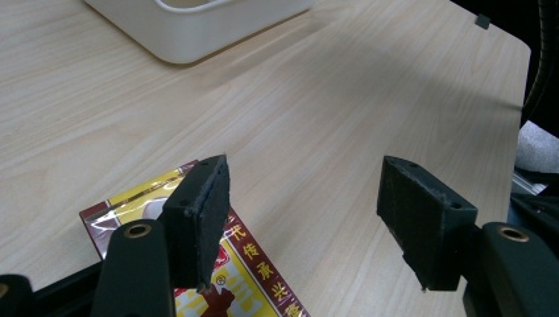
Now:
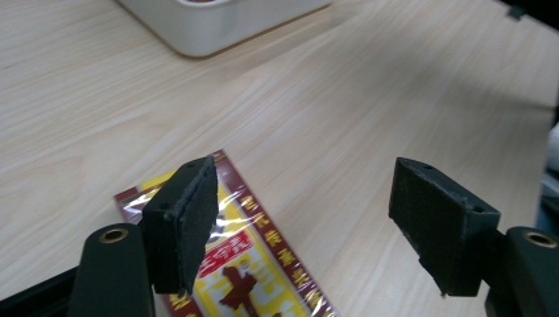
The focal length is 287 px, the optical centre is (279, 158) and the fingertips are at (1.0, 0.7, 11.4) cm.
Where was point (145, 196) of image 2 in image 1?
[115, 211]
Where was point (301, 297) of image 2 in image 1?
[280, 312]
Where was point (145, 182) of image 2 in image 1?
[115, 197]
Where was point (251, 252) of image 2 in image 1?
[228, 267]
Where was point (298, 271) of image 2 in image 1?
[278, 284]
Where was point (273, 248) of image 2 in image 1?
[251, 262]
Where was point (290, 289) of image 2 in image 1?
[269, 304]
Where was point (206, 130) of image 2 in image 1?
[181, 139]
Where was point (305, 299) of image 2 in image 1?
[284, 313]
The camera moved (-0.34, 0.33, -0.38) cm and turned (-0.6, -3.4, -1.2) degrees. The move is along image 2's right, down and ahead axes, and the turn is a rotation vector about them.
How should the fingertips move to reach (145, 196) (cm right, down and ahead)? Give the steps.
Same point in image 1: (115, 211)
Lens distortion: small, but the shift is too small to rely on once the turn is undone
Depth ≈ 13.7 cm
Right of the camera = (x - centre x) * depth / focal length = (145 - 279) * 13.7 / 287 = -6.4 cm
Down from the camera = (y - centre y) * depth / focal length = (196 - 158) * 13.7 / 287 = 1.8 cm
Offset = (right, down, depth) - fingertips = (-6.4, 1.8, 13.7) - (1.0, 0.7, 11.4) = (-7.4, 1.1, 2.3) cm
Would the fingertips close on that exact spot? no
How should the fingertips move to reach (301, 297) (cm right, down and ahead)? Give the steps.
Same point in image 1: (280, 312)
Lens distortion: small
Without the rotation = (280, 312) rotated by (0.6, 3.4, 1.2) degrees = (294, 309)
Parallax in y = 309 - 297 = 12 px
Pixels from centre = 309 - 158 = 151 px
Depth = (focal length * move down - pixels from centre * move ahead) / parallax = (287 * 0.33 - 151 * (-0.38)) / 12 = (94.71 - (-57.38)) / 12 = 152.09 / 12 = 12.7 cm
Right of the camera = (x - centre x) * depth / focal length = (301 - 279) * 12.7 / 287 = 1.0 cm
Down from the camera = (y - centre y) * depth / focal length = (297 - 158) * 12.7 / 287 = 6.2 cm
Offset = (right, down, depth) - fingertips = (1.0, 6.2, 12.7) - (1.0, 0.7, 11.4) = (0.0, 5.5, 1.3) cm
Would the fingertips close on that exact spot? no
